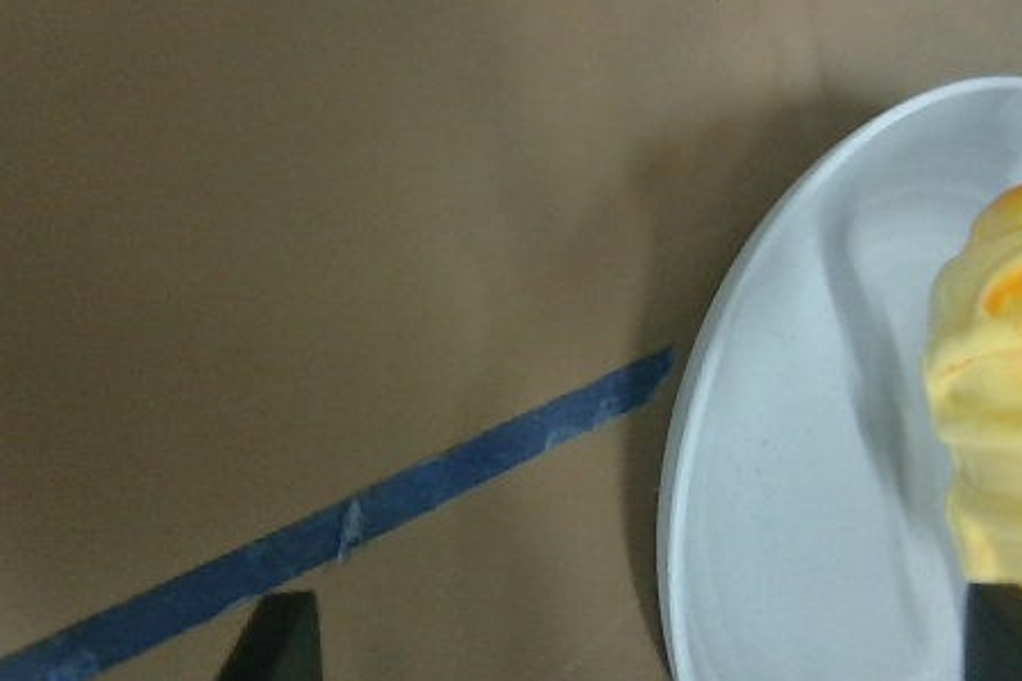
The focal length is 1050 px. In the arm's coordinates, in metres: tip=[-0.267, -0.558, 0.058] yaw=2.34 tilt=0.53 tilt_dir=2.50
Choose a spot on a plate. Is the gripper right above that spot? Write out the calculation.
Plate: pixel (809, 577)
Going straight down, the gripper lands at: (465, 513)
Gap right in the image ≈ 0.090 m
Gap up in the image ≈ -0.030 m
Image right, in the arm's axes = (cos(yaw), sin(yaw)) = (cos(2.34), sin(2.34)) = (-0.696, 0.718)
Image up, in the arm's axes = (-sin(yaw), cos(yaw)) = (-0.718, -0.696)
Move = gap right · image right + gap up · image up = 0.090 · (-0.696, 0.718) + (-0.030) · (-0.718, -0.696) = (-0.041, 0.085) m
New position = tip + move = (-0.267, -0.558) + (-0.041, 0.085) = (-0.308, -0.473) m
Length of the move = √((-0.041)² + 0.085²) = 0.094 m
Lined up (within 0.02 m)? 0.094 ≥ 0.02, so no
